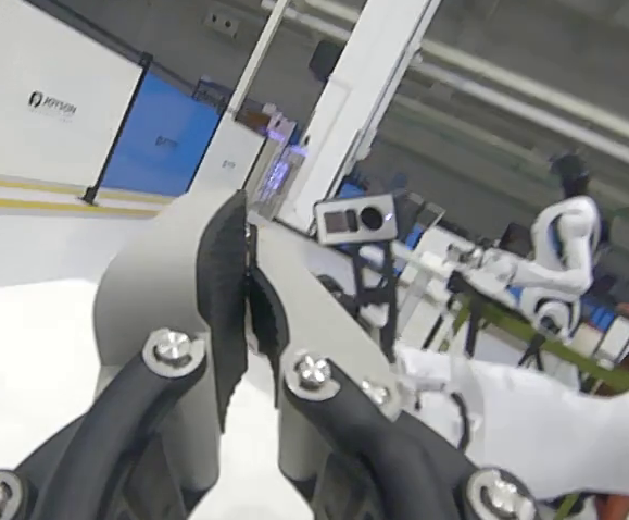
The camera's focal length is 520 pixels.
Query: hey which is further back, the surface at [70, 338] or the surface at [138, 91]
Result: surface at [138, 91]
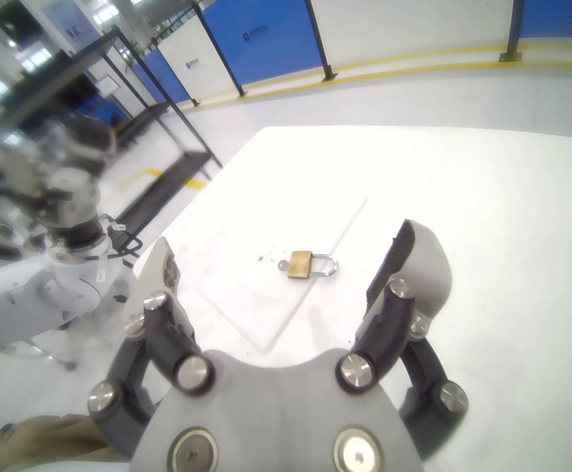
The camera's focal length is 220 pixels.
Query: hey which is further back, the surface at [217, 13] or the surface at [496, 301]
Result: surface at [217, 13]
